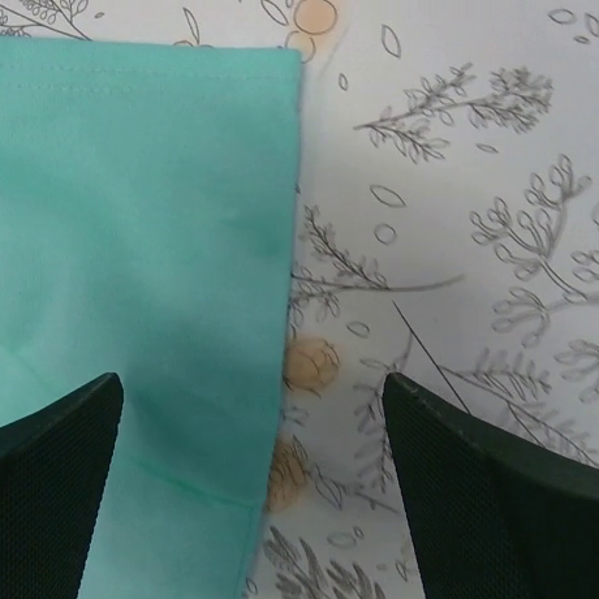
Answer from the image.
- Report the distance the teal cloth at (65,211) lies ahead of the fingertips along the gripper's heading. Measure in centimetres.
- The teal cloth at (65,211): 5.8 cm.
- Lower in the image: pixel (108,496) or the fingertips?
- In the image, pixel (108,496) appears lower than the fingertips.
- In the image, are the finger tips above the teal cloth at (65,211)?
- No.
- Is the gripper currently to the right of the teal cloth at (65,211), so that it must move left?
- yes
